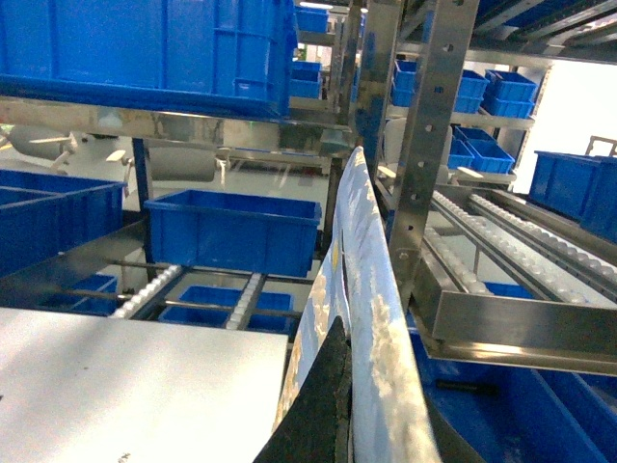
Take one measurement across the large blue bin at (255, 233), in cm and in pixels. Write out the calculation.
Actual size ≈ 44.0 cm
Opposite edges: (151, 223), (315, 240)
Size in pixels = sqrt((315 - 151)^2 + (240 - 223)^2) = 165 px
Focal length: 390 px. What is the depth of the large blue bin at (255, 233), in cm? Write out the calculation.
Depth = focal length * actual size / size in pixels = 390 * 44.0 / 165 = 104.0 cm
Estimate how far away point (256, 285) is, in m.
1.017
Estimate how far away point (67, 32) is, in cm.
46.8
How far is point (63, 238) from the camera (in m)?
1.046
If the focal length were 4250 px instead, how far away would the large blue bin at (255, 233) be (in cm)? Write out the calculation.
Depth = focal length * actual size / size in pixels = 4250 * 44.0 / 165 = 1133.3 cm
